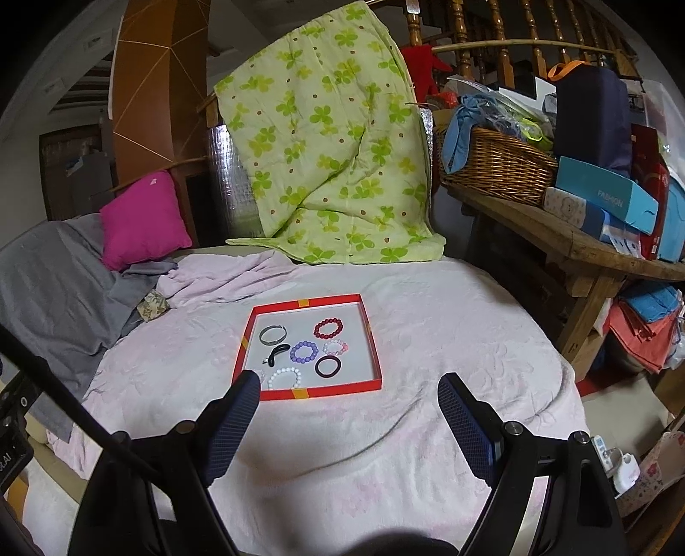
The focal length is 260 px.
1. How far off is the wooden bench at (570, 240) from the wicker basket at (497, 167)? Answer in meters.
0.384 meters.
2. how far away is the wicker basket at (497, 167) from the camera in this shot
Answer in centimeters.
62.9 centimeters.
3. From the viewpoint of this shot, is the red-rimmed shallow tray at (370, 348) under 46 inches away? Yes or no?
Yes.
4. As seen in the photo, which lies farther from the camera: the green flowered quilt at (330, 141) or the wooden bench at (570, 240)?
The green flowered quilt.
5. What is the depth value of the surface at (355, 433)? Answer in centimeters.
36.7 centimeters.
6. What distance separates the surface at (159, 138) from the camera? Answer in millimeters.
724 millimeters.
